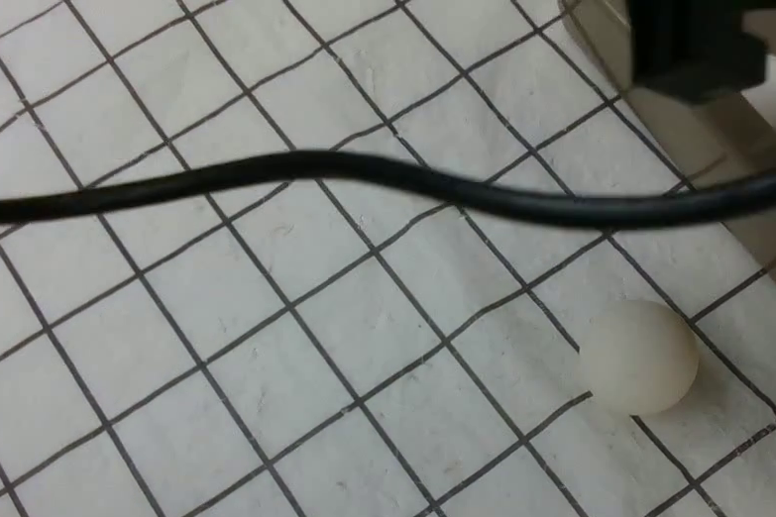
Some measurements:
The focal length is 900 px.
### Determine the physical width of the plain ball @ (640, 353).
1.5 inches

